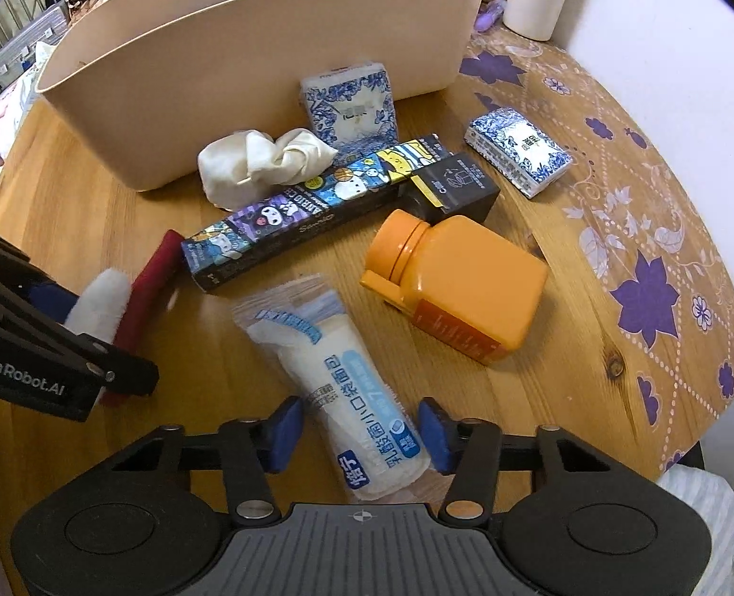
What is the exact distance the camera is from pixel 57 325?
0.292ft

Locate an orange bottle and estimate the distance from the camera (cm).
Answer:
(463, 281), 14.7 cm

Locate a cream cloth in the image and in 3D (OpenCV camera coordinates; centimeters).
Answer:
(264, 163), at (-4.9, -6.6, 15.9)

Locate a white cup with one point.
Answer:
[529, 10]

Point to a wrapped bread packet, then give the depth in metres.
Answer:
[343, 371], 0.151 metres

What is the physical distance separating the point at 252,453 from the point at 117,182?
25.7 cm

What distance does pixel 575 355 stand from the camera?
17.5 cm

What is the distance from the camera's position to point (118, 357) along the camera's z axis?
0.393 ft

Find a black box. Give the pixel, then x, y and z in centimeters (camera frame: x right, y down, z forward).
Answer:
(458, 186), at (4.7, -5.8, 17.4)

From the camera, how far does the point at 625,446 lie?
0.509ft

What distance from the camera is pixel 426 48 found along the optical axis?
0.186 meters

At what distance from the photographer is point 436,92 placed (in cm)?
25.1

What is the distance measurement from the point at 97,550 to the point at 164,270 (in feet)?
0.513

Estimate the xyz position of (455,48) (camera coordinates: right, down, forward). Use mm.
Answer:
(61, -174, 196)

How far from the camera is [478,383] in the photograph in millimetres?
169

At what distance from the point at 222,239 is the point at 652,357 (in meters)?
0.269

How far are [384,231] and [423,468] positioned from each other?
10.5cm

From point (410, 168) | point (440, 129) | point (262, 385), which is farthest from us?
point (440, 129)

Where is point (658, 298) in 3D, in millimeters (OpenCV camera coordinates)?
(207, -5, 190)

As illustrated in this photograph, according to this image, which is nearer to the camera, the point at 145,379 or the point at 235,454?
the point at 235,454

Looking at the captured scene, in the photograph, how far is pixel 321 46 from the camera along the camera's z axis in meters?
0.157

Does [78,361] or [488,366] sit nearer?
[78,361]

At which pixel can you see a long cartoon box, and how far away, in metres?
(315, 205), 0.178 metres
